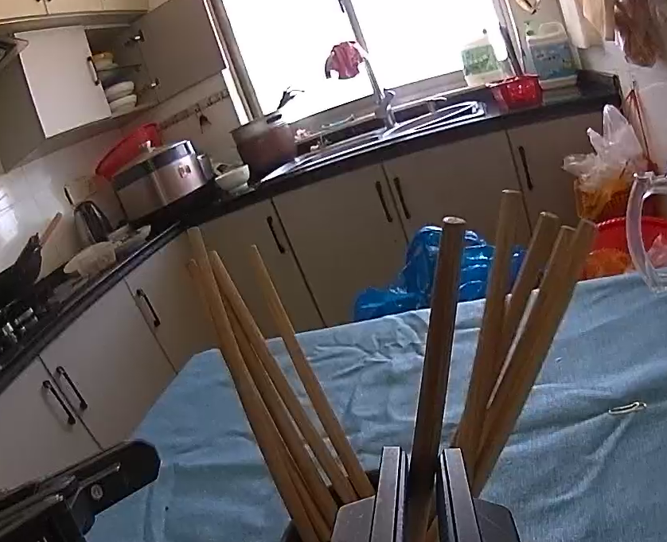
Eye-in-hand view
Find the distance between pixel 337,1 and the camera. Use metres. 1.803 metres.
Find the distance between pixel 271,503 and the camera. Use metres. 0.349 metres.
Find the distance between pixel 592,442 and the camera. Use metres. 0.280 metres.
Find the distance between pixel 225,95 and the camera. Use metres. 1.971 metres.
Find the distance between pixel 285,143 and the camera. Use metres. 1.850 metres.
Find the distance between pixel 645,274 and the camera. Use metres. 0.362 metres.
